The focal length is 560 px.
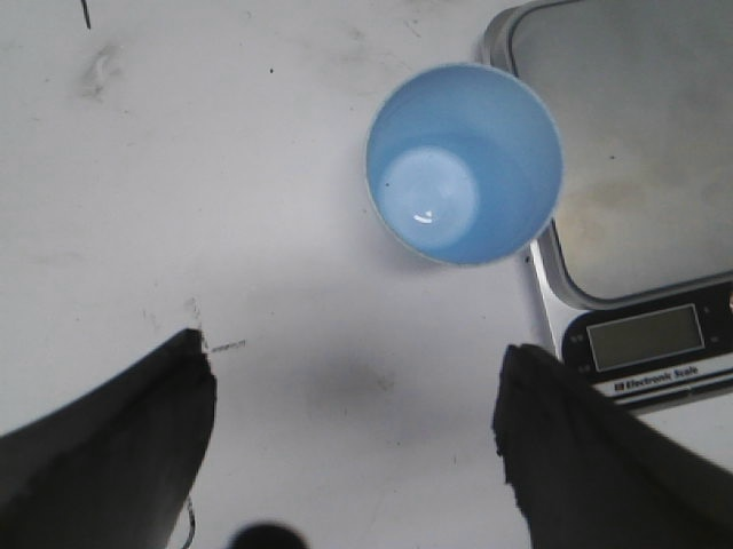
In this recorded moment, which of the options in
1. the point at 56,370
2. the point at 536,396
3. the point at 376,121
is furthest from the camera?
the point at 56,370

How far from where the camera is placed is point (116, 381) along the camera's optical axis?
0.088m

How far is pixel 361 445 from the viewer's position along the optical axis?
27.5 cm

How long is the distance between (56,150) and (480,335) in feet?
0.753

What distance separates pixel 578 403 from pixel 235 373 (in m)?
0.214

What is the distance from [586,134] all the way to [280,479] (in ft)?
0.712

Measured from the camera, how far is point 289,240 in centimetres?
28.2

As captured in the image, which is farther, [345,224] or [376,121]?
[345,224]

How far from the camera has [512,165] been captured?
24.3cm

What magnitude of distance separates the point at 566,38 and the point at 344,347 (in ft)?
0.592

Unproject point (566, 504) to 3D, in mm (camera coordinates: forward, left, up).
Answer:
(87, -31, -39)

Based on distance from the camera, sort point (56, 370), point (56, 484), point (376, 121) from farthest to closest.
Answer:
point (56, 370), point (376, 121), point (56, 484)

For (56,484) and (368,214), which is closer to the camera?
(56,484)

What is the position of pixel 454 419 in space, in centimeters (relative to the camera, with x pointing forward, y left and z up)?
(27.9, -4.3, -8.4)

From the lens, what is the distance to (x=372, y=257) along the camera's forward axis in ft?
0.933

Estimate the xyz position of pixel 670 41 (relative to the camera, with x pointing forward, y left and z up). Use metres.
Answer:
(0.264, -0.141, 0.097)

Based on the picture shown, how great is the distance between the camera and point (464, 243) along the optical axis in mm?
277

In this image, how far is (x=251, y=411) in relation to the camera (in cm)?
27.3

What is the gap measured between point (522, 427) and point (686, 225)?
19.9 cm

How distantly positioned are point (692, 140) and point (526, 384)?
8.35 inches

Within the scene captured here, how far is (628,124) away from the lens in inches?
10.20

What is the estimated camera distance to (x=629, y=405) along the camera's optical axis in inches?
10.47

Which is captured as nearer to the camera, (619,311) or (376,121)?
(376,121)
